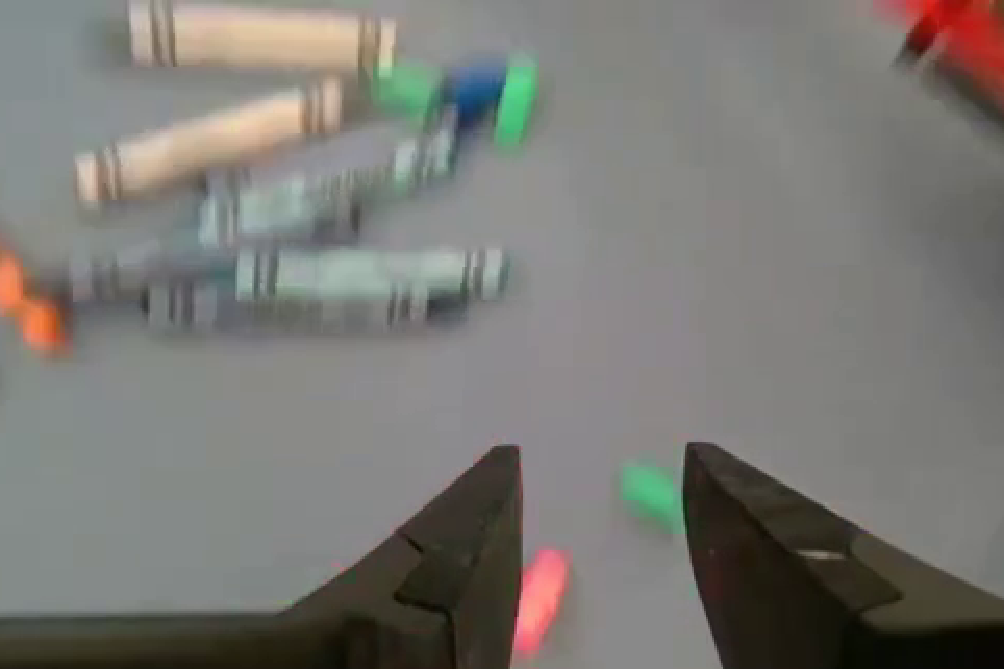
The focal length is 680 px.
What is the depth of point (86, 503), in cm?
17.9
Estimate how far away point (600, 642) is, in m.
0.200
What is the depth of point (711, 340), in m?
0.225
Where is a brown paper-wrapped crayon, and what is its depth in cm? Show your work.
Position in the image: (186, 34)
Opposite edges: (130, 31), (395, 44)
Span in the image = √((395 − 130)² + (44 − 31)²) = 265 px
True span ≈ 7.7 cm
Distance = focal length × true span / span in the image = 680 × 7.7 / 265 = 19.8 cm
